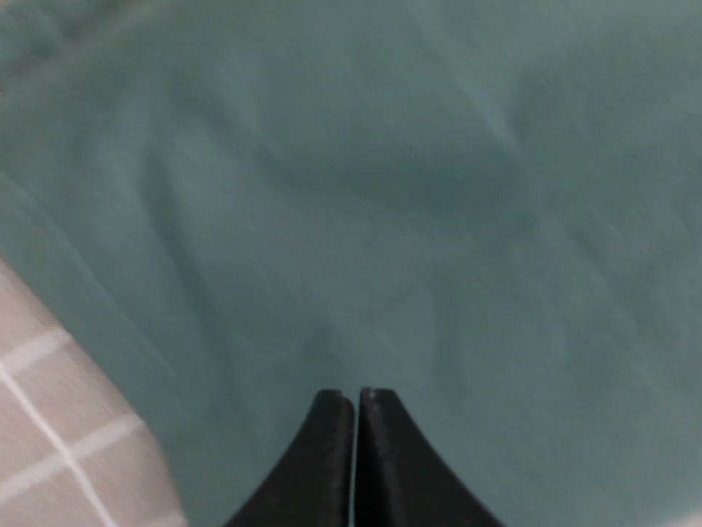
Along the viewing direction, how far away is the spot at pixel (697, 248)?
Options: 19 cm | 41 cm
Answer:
19 cm
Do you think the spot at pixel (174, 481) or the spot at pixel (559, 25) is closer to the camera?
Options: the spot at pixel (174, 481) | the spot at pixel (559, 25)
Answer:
the spot at pixel (559, 25)
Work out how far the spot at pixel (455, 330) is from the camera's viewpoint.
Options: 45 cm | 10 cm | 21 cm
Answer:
21 cm
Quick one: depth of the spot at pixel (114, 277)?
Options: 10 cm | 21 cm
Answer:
21 cm
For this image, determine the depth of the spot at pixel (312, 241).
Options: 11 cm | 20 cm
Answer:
20 cm
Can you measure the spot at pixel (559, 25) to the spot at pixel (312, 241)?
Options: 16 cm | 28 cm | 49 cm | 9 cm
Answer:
9 cm
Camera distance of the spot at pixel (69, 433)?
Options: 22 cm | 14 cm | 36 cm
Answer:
22 cm
